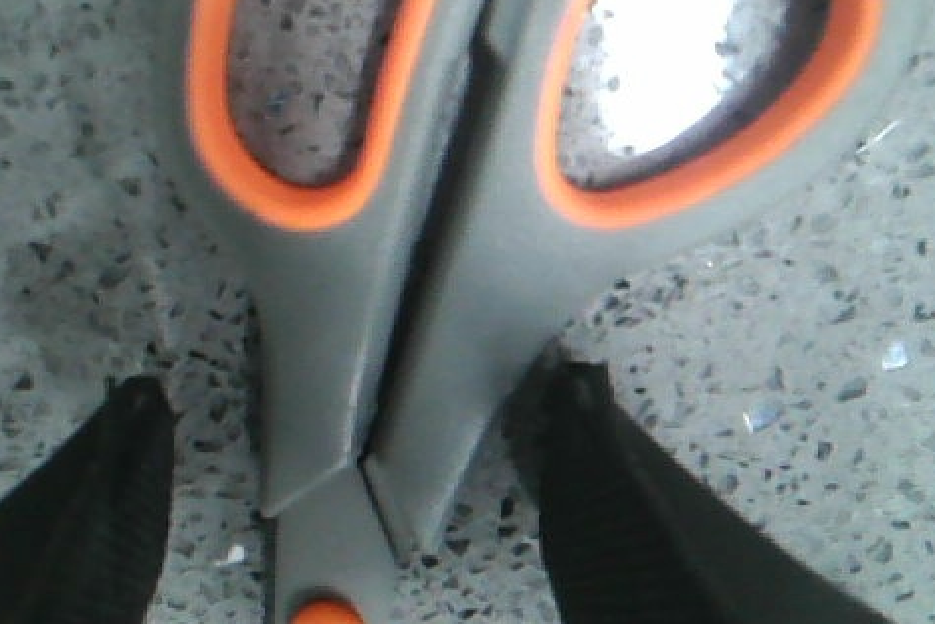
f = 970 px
If you stood facing the lens, would the small pale fleck at [898, 353] be on your right compared to the whole scissors at [359, 470]? Answer: no
Would a person facing the camera see the whole scissors at [359, 470] to the left of the small pale fleck at [898, 353]? Answer: no
If you index the photo as a matrix with rows counted from the top, does the small pale fleck at [898, 353] sit in a later row than the whole scissors at [359, 470]? Answer: no
